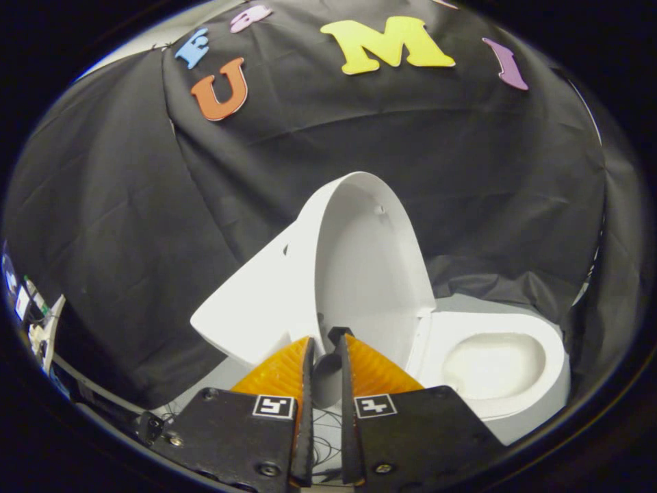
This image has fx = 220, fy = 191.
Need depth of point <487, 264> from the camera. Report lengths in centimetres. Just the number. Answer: 88.2
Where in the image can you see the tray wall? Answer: no tray wall in this image
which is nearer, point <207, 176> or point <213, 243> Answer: point <207, 176>
